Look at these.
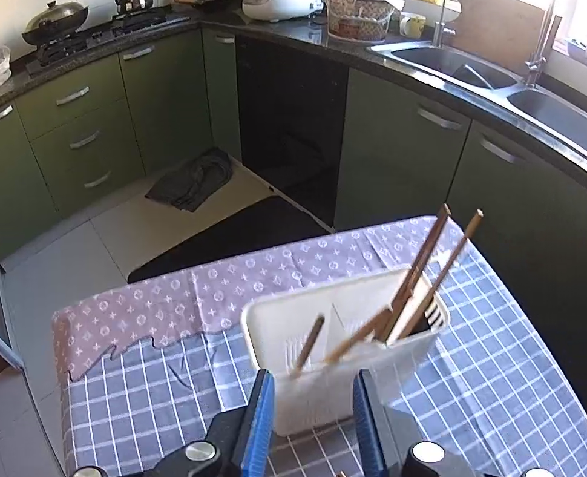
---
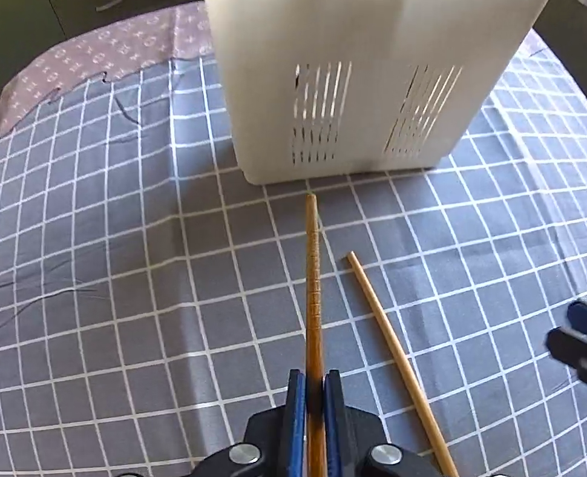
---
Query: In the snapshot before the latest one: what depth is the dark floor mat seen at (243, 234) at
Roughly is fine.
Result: 62 in
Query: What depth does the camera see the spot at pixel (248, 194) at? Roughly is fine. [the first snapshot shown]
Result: 71 in
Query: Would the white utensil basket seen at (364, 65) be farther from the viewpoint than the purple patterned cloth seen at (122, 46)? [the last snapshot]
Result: no
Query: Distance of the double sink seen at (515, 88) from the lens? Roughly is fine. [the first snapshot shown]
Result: 35 in
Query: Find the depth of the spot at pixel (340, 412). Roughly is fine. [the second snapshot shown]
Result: 4 in
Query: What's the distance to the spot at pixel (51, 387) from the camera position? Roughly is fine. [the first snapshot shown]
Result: 41 in
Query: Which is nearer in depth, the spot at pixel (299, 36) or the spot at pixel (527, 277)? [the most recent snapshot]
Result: the spot at pixel (299, 36)
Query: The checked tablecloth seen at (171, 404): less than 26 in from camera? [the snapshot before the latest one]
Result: yes
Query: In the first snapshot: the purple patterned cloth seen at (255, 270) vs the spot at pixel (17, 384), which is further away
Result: the spot at pixel (17, 384)
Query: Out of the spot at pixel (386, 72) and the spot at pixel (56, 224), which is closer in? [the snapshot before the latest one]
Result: the spot at pixel (386, 72)
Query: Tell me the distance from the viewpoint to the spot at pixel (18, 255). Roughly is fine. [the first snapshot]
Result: 57 in
